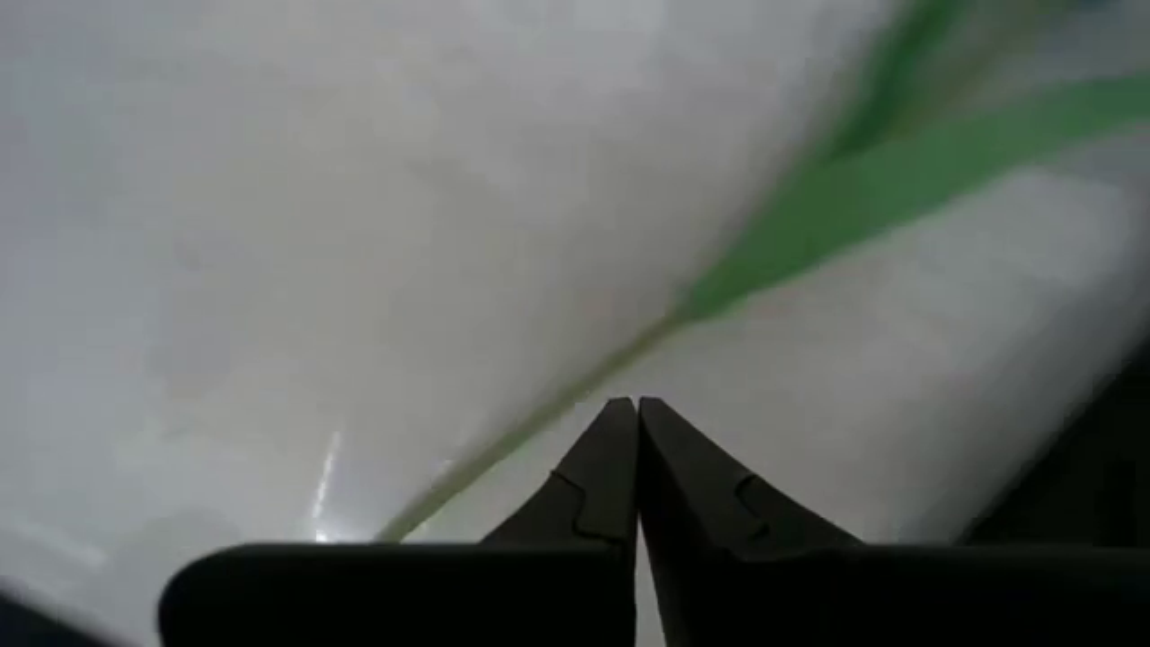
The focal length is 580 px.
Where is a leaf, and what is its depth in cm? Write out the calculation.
Pixel: (892, 182)
Edge pixels: (889, 142), (922, 212)
Size in the image = √((922 - 889)² + (212 - 142)²) = 77 px
Real size ≈ 1.8 cm
Distance from the camera = focal length · real size / size in the image = 580 · 1.8 / 77 = 13.6 cm
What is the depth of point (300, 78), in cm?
14.4
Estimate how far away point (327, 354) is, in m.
0.167
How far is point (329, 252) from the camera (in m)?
0.158
